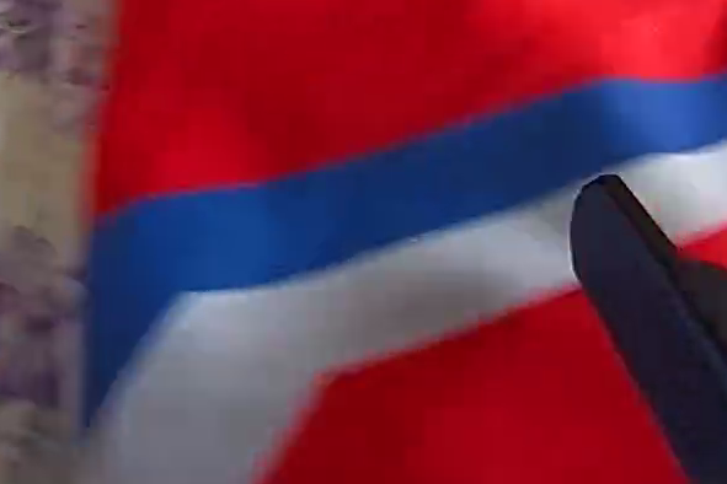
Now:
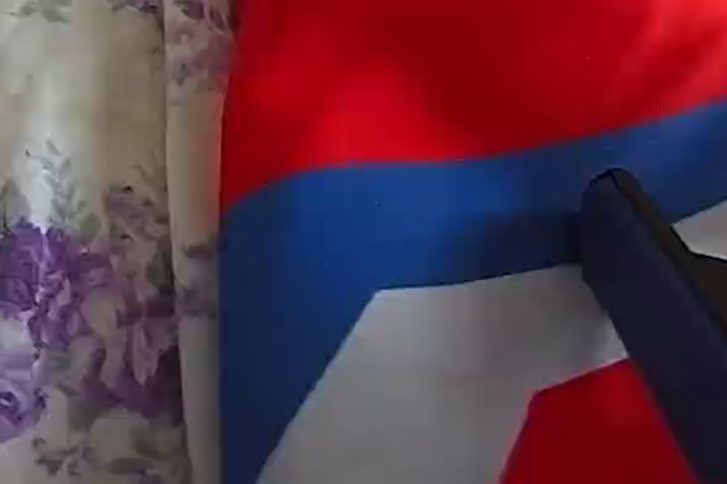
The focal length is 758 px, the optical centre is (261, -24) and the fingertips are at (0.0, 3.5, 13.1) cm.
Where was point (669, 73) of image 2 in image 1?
[490, 82]
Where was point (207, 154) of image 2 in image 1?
[85, 195]
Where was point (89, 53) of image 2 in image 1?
out of view
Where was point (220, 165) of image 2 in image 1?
[94, 203]
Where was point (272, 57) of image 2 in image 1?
[127, 110]
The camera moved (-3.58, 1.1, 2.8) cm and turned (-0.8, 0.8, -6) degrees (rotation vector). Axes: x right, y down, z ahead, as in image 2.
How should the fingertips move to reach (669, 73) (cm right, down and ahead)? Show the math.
In image 1: (490, 82)
Lens distortion: too large to triangulate
Depth by eye ≈ 11.5 cm
Right of the camera ≈ 7.0 cm
Down from the camera ≈ 1.7 cm
Offset = (right, down, depth) − fingertips = (7.0, 1.7, 11.5) − (0.0, 3.5, 13.1) = (7.0, -1.8, -1.6) cm
Between the fingers? no
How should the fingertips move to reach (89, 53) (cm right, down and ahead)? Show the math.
In image 1: out of view, so can't triangulate
Depth by eye ≈ 14.6 cm
Right of the camera = (x − centre x) × depth ÷ focal length = (89 − 261) × 14.6 ÷ 758 = -3.3 cm
Down from the camera = (y − centre y) × depth ÷ focal length = (53 − (-24)) × 14.6 ÷ 758 = 1.5 cm
Offset = (right, down, depth) − fingertips = (-3.3, 1.5, 14.6) − (0.0, 3.5, 13.1) = (-3.3, -2.0, 1.5) cm
Between the fingers? no
